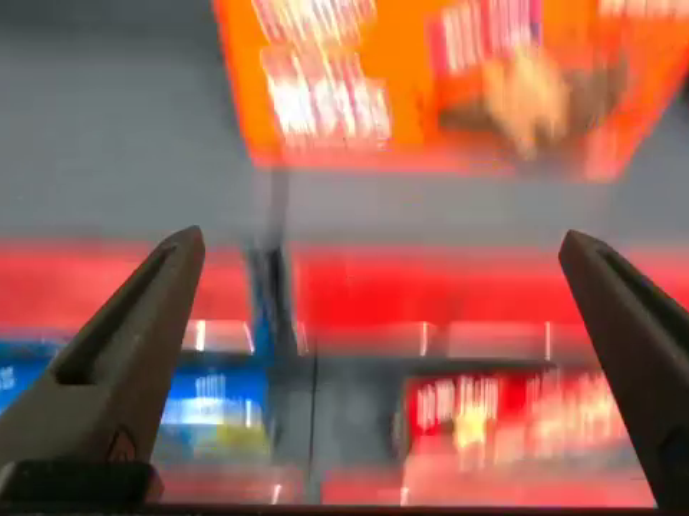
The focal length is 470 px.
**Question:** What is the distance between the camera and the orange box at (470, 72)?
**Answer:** Close to 18.5 centimetres.

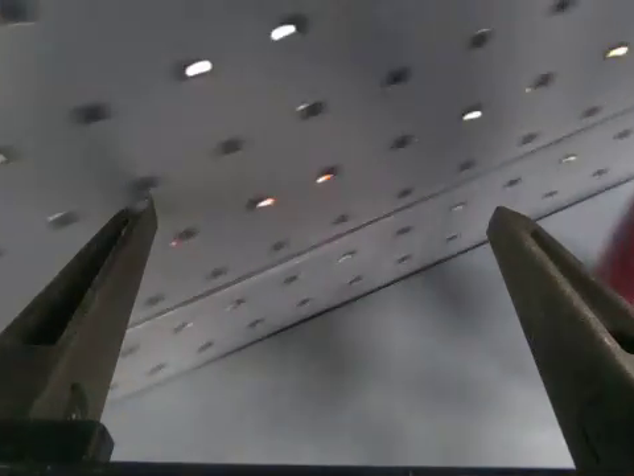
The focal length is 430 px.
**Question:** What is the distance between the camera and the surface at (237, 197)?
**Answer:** Close to 13.2 centimetres.

